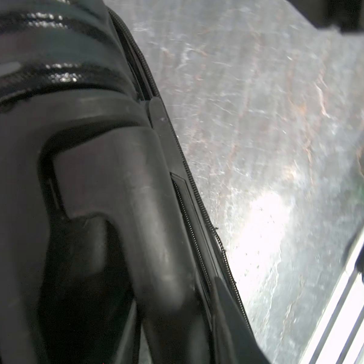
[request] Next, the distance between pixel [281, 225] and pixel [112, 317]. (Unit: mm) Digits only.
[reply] 246
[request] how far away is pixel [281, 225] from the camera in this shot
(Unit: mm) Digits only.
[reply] 268
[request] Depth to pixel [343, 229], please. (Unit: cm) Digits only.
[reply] 26.9
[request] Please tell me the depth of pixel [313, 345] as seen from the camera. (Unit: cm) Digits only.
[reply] 27.4
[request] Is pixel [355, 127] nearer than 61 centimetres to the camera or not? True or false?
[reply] True.
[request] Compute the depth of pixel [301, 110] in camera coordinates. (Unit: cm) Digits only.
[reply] 26.3
